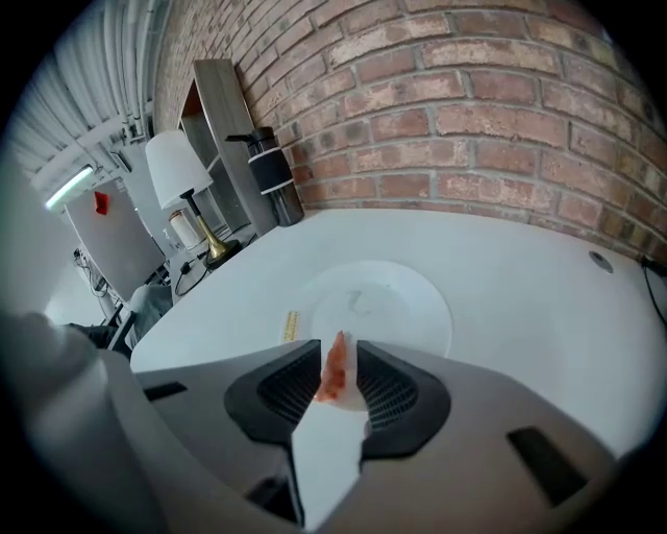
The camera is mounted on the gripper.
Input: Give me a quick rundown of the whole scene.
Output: The view looks past a gripper's dark ridged fingers at a white table with a plate and a small orange-pink item on or near it. A brick wall runs behind the table, and a lamp and a dark bottle-like container stand off to the left. Further back there's a white ceiling with exposed ribbing and a bright light fixture.
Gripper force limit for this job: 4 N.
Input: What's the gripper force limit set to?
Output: 4 N
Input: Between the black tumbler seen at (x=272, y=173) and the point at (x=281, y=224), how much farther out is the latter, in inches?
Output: 3.4
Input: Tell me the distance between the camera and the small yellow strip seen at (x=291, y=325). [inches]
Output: 5.9
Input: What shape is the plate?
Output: Round
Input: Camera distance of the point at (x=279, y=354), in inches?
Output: 3.3
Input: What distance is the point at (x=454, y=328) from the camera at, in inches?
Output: 4.3
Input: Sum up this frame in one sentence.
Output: A gripper is at a white table beside a brick wall, with a small orange-pink item between its jaws and a plate just beyond.
